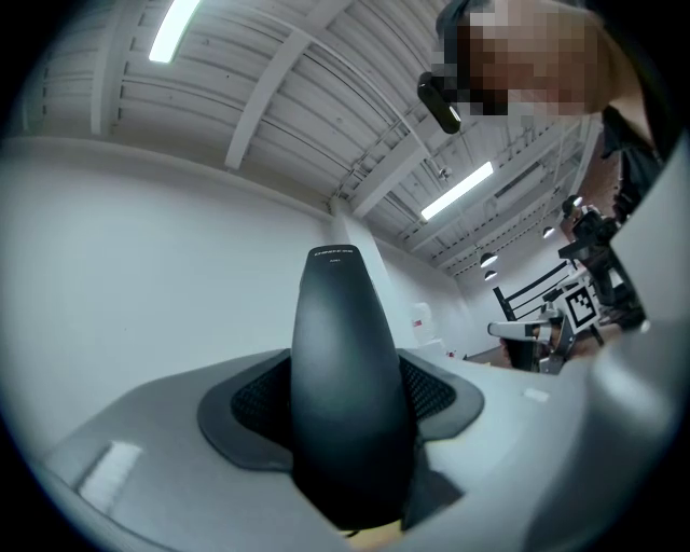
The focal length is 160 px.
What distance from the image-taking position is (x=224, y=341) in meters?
0.836

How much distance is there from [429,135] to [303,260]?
199.1 centimetres

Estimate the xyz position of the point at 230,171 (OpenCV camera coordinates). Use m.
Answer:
(-1.157, -1.041, 1.267)

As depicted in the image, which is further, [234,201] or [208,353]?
[234,201]

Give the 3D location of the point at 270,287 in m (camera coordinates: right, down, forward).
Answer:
(-0.595, 0.094, 1.214)

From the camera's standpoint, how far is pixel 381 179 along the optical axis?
1.871 meters

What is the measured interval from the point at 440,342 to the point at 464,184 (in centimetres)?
211.3

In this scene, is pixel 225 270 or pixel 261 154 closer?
pixel 225 270

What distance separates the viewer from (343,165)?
189.5cm

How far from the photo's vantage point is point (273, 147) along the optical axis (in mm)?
1486

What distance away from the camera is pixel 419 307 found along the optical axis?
5.904 ft

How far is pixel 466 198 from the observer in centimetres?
274.7

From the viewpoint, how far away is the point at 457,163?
2.070 meters

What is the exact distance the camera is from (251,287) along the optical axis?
1.115 meters

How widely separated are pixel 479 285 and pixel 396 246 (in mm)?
5114

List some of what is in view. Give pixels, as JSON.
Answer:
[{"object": "handset", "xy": [347, 378]}]

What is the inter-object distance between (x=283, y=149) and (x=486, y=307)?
778.8cm

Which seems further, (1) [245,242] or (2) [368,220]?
(2) [368,220]
